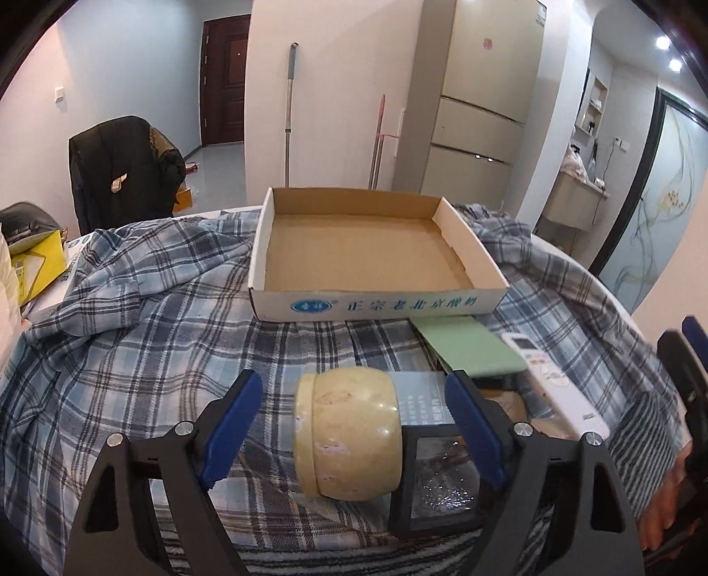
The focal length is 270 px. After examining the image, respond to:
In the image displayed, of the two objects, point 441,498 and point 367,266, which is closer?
point 441,498

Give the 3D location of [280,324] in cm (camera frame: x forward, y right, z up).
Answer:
(22.4, -6.2, -2.1)

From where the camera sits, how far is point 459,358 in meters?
0.179

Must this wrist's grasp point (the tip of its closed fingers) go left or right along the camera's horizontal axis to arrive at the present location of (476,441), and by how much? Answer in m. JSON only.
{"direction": "right", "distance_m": 0.039}

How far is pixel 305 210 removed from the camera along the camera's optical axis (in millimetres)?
339

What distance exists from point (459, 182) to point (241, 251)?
1.267m

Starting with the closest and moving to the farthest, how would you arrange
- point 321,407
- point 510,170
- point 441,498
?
point 321,407
point 441,498
point 510,170

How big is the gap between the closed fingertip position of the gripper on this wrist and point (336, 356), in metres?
0.077

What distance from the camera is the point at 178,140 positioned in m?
2.420

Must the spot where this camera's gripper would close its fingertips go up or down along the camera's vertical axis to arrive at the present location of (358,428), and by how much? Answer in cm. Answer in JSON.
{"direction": "down", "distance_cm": 1.8}

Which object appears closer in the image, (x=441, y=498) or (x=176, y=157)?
(x=441, y=498)

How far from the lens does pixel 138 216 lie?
953 millimetres

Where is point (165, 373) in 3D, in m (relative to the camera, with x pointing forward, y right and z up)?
(0.170, -0.147, -0.058)

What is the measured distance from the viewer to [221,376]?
17.8 cm

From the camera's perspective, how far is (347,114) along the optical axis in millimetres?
1292

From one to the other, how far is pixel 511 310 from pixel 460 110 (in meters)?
1.134

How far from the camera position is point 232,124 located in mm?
3072

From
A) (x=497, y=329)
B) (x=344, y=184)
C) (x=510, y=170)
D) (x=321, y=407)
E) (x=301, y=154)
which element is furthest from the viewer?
(x=344, y=184)

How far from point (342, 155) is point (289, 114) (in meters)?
0.415

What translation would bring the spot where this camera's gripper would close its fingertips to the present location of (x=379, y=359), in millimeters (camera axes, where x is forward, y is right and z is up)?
(81, 21, -12)

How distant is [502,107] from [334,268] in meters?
1.312

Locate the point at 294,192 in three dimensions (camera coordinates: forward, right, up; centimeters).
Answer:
(31.9, -7.4, 13.5)

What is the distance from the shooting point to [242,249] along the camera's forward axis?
284mm

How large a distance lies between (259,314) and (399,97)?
160.6 cm

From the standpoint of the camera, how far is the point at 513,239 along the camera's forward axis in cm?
33.2

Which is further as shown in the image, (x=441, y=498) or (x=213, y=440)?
(x=441, y=498)

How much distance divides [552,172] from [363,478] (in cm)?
193.1
